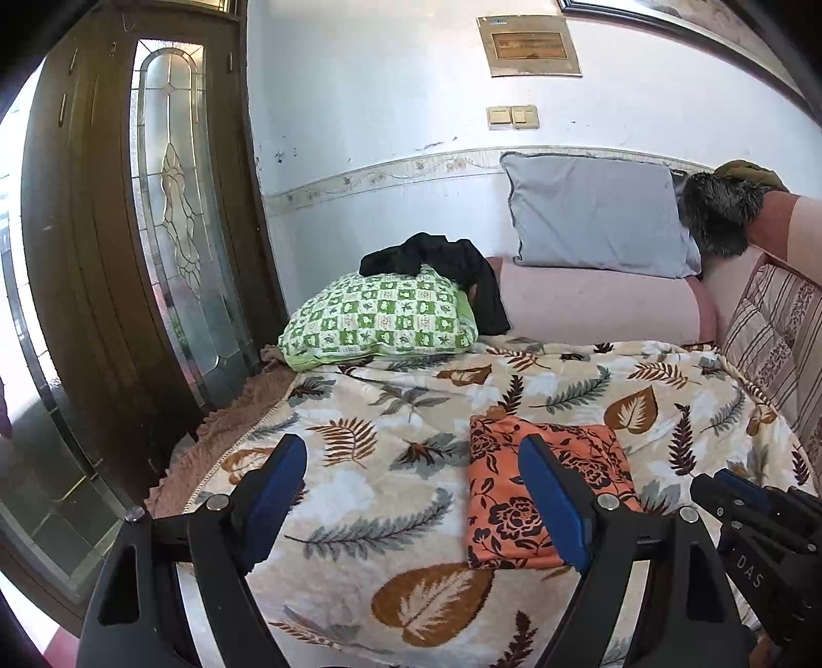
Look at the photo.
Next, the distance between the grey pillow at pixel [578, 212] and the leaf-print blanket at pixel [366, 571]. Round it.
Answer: 100 centimeters
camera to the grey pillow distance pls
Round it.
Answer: 78 centimeters
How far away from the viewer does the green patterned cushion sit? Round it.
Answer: 77 centimeters
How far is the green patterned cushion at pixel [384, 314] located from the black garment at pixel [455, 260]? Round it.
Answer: 27 centimeters
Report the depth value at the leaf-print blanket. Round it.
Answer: 34 centimeters
